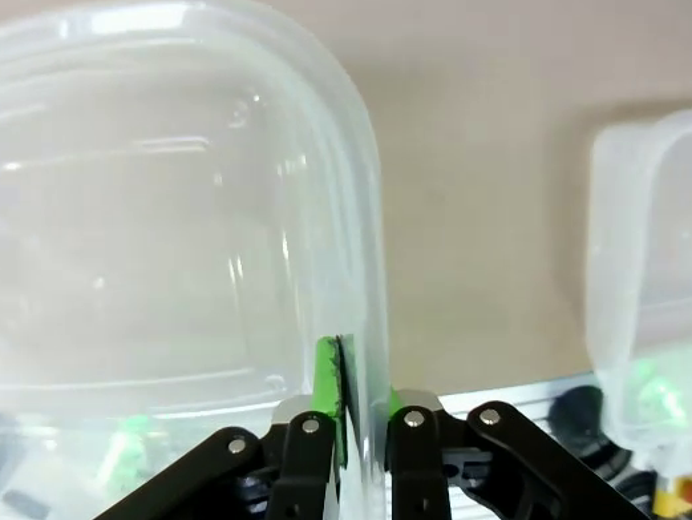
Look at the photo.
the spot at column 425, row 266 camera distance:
12.6 in
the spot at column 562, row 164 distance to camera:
11.5 in
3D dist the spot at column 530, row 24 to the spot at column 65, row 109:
11.6 in
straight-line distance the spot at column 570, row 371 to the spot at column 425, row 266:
6.1 in
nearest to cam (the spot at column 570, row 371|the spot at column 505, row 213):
the spot at column 505, row 213
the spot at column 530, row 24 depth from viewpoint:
10.2 in
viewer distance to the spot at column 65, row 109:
10.2 in
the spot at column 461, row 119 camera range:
11.1 in
